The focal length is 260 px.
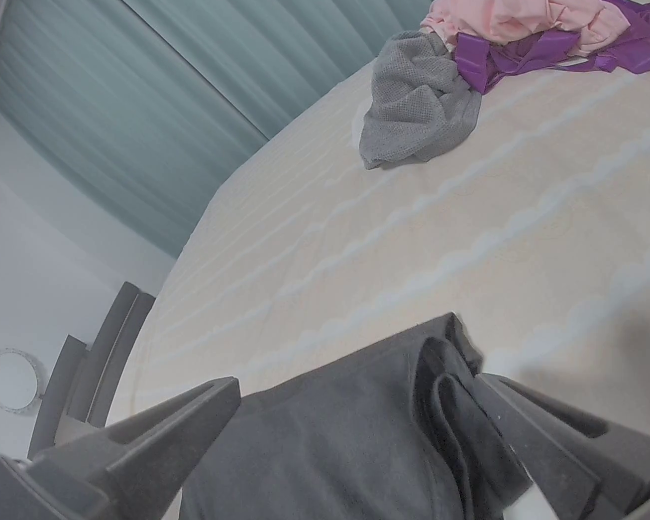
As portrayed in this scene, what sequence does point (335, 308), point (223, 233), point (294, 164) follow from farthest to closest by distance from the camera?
point (223, 233)
point (294, 164)
point (335, 308)

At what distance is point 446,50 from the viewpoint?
247 millimetres

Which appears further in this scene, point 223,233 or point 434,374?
point 223,233

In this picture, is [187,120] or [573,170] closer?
[573,170]

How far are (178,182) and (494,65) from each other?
6.569ft

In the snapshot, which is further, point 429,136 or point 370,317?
point 429,136

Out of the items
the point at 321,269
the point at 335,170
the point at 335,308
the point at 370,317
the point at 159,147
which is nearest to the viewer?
the point at 370,317

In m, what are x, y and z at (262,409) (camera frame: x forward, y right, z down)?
(0.205, -0.056, 0.129)

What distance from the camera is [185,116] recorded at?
4.503 ft

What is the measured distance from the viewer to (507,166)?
0.17 meters

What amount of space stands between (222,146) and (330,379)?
67.03 inches

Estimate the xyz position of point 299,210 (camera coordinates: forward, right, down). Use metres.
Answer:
(0.403, -0.040, -0.078)

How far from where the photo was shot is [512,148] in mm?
180

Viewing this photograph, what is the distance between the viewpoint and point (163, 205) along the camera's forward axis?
74.76 inches

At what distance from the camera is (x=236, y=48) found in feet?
3.59

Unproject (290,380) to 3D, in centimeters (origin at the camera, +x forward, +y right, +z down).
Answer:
(20.9, -3.0, 10.2)

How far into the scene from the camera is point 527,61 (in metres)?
0.20

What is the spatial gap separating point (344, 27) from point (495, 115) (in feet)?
4.16

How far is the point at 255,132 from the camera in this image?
1446 mm

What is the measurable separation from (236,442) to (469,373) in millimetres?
206

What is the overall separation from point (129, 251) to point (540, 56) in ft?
9.13

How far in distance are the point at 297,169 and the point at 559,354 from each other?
544 millimetres

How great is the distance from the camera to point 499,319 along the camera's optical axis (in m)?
0.13
